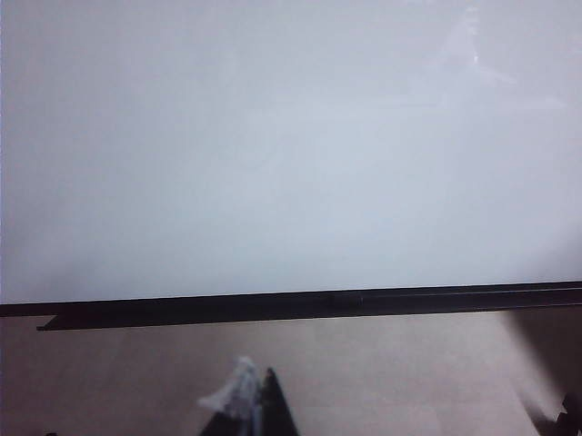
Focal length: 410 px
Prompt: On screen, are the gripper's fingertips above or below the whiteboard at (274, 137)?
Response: below

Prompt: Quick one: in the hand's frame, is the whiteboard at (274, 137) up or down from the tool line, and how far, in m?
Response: down 0.040 metres

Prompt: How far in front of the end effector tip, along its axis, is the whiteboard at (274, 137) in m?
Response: 0.307 metres

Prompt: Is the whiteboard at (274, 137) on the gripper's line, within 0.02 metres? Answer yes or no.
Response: no

